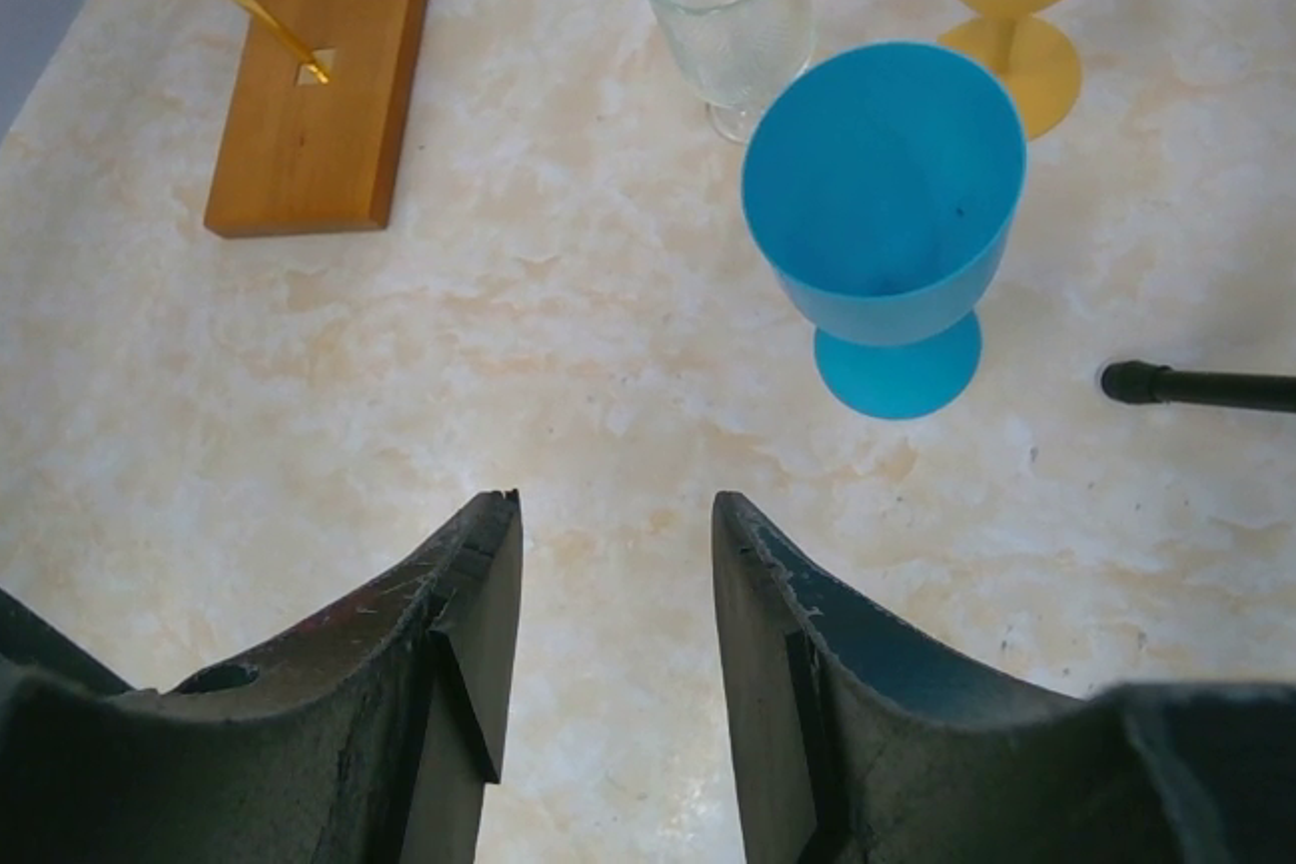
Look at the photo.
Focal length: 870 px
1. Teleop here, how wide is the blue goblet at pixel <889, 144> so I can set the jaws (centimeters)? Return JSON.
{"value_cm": 7.7}
